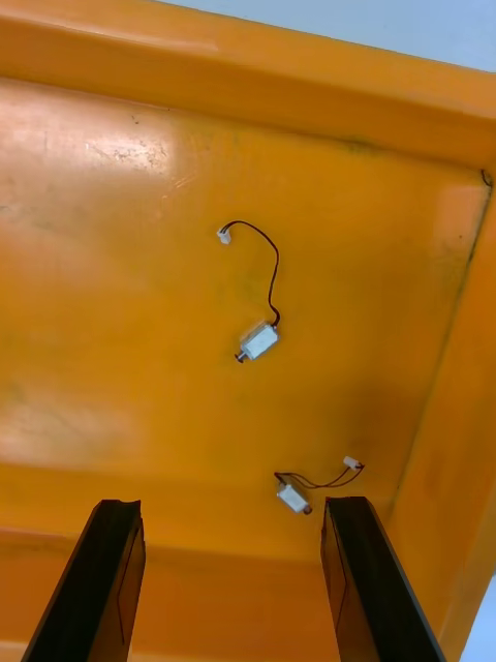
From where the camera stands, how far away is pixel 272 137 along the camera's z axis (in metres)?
0.21

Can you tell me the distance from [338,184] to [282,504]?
0.660ft

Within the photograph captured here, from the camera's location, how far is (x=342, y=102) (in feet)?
0.56

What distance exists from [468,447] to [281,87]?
7.79 inches

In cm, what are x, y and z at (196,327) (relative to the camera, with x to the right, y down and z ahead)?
(-2.4, 0.4, 23.5)

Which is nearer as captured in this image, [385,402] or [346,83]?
[346,83]

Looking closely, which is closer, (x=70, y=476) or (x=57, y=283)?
(x=57, y=283)

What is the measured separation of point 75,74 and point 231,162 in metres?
0.08

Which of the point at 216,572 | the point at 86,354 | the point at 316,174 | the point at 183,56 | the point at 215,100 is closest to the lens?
the point at 183,56

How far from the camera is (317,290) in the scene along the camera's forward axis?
0.23m

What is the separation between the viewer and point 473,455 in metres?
0.21

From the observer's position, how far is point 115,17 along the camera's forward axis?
0.15 m

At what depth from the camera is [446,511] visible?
0.723ft

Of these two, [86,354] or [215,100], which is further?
[86,354]

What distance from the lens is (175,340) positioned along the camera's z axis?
236 mm

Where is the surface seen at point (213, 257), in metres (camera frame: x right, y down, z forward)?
(-0.014, -0.035, 0.225)

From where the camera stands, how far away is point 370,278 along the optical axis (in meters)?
0.23

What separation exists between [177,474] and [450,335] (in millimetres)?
188

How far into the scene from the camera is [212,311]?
0.764 ft

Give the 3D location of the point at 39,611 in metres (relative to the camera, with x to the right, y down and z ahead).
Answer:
(-0.110, 0.161, 0.222)

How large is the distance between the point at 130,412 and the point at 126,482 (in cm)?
5.0

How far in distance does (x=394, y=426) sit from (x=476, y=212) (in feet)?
0.44

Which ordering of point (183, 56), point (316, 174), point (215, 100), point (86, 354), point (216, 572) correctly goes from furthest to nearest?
1. point (216, 572)
2. point (86, 354)
3. point (316, 174)
4. point (215, 100)
5. point (183, 56)
